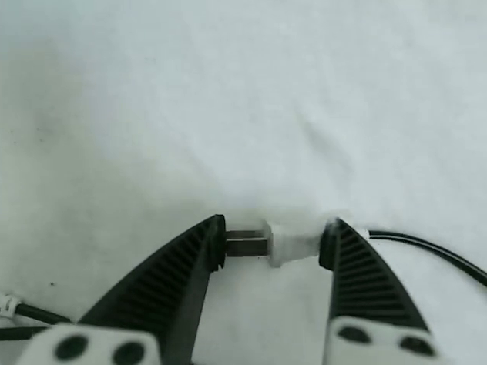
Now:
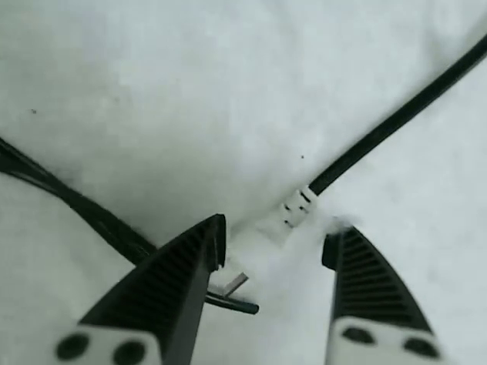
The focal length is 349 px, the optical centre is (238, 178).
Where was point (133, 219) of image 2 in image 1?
hidden
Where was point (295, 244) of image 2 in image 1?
[287, 321]
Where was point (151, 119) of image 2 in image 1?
[122, 259]
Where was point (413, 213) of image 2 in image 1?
hidden
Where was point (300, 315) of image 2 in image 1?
out of view
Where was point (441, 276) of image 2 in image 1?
[443, 312]
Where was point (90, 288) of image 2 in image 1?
out of view
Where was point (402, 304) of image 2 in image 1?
on the gripper
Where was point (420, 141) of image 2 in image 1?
[348, 203]
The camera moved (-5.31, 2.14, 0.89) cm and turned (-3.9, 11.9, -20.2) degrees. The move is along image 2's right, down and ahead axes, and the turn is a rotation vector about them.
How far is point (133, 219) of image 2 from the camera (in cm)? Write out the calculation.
In image 1: hidden, so can't triangulate
Depth ≈ 14.2 cm
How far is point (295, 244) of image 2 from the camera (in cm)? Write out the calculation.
In image 1: (287, 321)
Lens distortion: small
With the camera's turn undone = (287, 321) rotated by (3.9, -11.9, 20.2) degrees = (168, 291)
Disparity in x = 168 - 295 = -127 px
Pixels from centre = 168 - 238 = -70 px
Depth = (focal length × move right - pixels from centre × move ahead) / disparity = (349 × (-5.31) - (-70) × 0.89) / (-127) = (-1853.19 - (-62.3)) / (-127) = -1790.89 / (-127) = 14.1 cm
